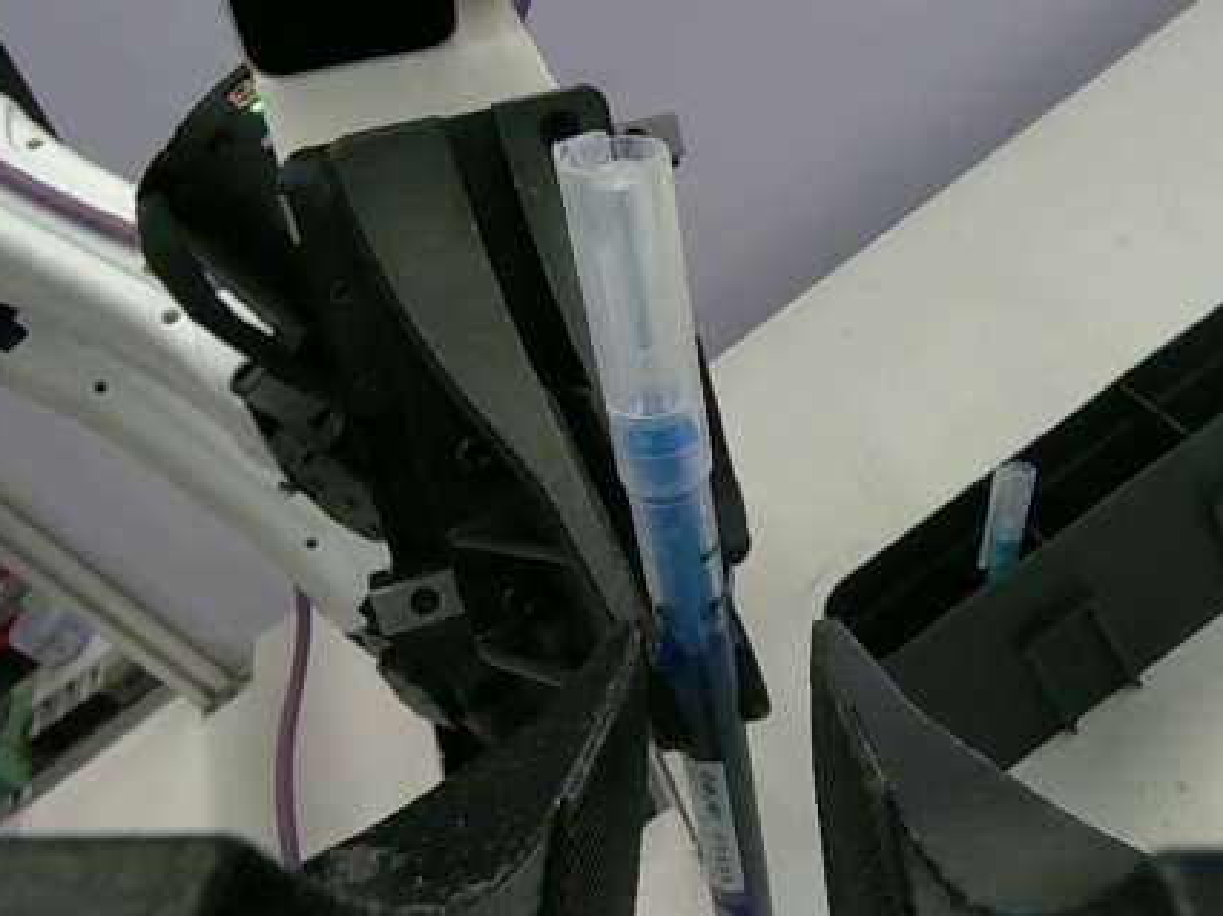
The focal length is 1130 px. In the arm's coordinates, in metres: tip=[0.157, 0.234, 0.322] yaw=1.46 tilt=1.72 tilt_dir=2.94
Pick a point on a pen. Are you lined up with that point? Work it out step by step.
Pen: at (615, 179)
Where the gripper would land if lowered vertically: (732, 612)
Offset right in the picture: about 0.021 m (as if seen from straight overhead; perspective puts the point's pixel left of the landing spot)
Offset up in the picture: about 0.003 m
Picture right, in the arm's axes = (cos(yaw), sin(yaw)) = (cos(1.46), sin(1.46)) = (0.111, 0.994)
Picture up, in the arm's axes = (-sin(yaw), cos(yaw)) = (-0.994, 0.111)
Move = offset right * picture right + offset up * picture up = 0.021 * (0.111, 0.994) + 0.003 * (-0.994, 0.111) = (-0.001, 0.021) m
Goal = tip + move = (0.157, 0.234) + (-0.001, 0.021) = (0.156, 0.255) m
Length of the move = sqrt((-0.001)^2 + 0.021^2) = 0.021 m
Lined up (within 0.02 m)? 0.021 >= 0.02, so no
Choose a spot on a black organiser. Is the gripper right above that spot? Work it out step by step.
Black organiser: at (1175, 501)
Where the gripper would land if lowered vertically: (732, 612)
Offset right in the picture: about 0.057 m
Offset up in the picture: about 0.218 m
Picture right, in the arm's axes = (cos(yaw), sin(yaw)) = (cos(1.46), sin(1.46)) = (0.111, 0.994)
Picture up, in the arm's axes = (-sin(yaw), cos(yaw)) = (-0.994, 0.111)
Move = offset right * picture right + offset up * picture up = 0.057 * (0.111, 0.994) + 0.218 * (-0.994, 0.111) = (-0.210, 0.081) m
Goal = tip + move = (0.157, 0.234) + (-0.210, 0.081) = (-0.053, 0.315) m
Length of the move = sqrt((-0.210)^2 + 0.081^2) = 0.225 m
Lined up (within 0.02 m)? 0.225 >= 0.02, so no
